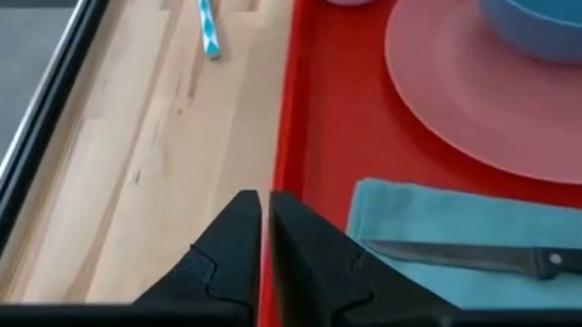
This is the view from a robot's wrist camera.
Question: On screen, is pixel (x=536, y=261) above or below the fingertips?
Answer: Below

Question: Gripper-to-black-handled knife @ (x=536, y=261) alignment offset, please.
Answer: 19.4 centimetres to the right, then 12.8 centimetres down

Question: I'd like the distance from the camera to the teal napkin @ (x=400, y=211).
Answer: 34.3 centimetres

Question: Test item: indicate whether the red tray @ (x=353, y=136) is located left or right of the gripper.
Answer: Right

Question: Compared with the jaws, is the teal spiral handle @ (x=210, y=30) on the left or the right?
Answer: Left

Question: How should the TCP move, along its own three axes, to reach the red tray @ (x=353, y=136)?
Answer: 9.5 centimetres to the right, then 8.0 centimetres down, then 27.1 centimetres forward

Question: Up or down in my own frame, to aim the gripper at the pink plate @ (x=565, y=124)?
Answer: Down

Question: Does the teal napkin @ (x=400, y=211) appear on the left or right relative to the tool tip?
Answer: Right

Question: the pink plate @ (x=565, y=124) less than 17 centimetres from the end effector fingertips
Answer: No

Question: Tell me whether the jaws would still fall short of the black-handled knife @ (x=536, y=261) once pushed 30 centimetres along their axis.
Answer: No

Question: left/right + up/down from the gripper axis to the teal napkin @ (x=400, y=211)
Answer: 11.8 centimetres to the right, then 11.5 centimetres down

